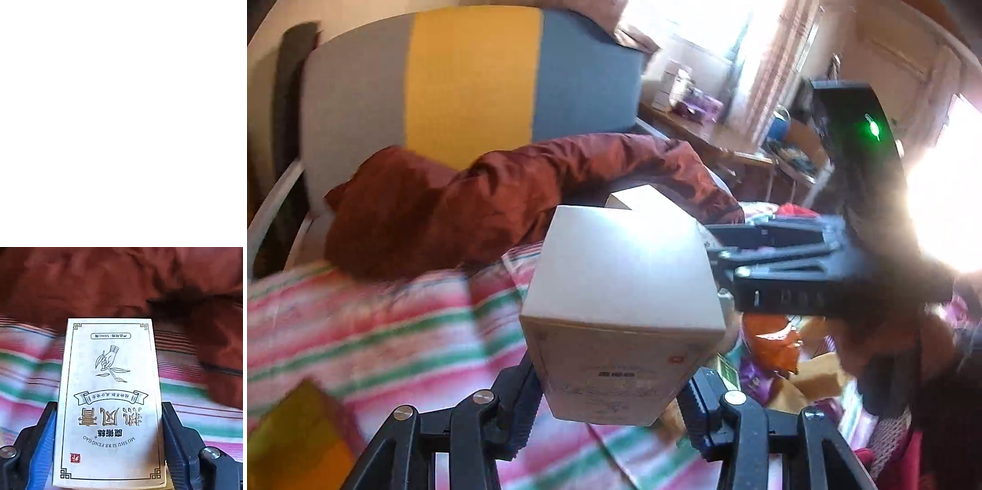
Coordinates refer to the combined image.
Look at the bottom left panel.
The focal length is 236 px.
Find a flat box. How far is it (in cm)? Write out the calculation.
Location: (110, 406)
Edge pixels: (58, 404), (160, 404)
Span in pixels = 160 - 58 = 102 px
Actual span ~ 5.0 cm
Distance from the camera = focal length * actual span / span in pixels = 236 * 5.0 / 102 = 11.6 cm
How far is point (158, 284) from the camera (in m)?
0.261
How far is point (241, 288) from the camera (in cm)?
23.3
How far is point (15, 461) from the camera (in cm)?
7.3
